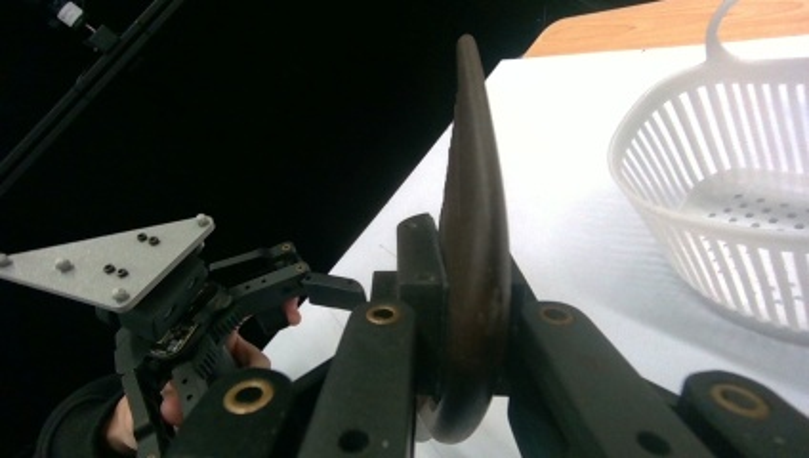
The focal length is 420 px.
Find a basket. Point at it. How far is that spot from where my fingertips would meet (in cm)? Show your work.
Where the fingertips would meet: at (436, 260), depth: about 11.2 cm
Basket: at (726, 191), depth: about 25.8 cm
Ahead = object depth - fingertip depth = 25.8 - 11.2 = 14.6 cm
Right of the fingertips: about 19.4 cm
Down from the fingertips: about -3.2 cm
Distance = sqrt(ahead^2 + right^2 + down^2) = sqrt(14.6^2 + 19.4^2 + (-3.2)^2) = 24.5 cm
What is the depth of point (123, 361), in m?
0.210
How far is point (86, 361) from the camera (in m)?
1.039
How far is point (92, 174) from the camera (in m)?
0.910
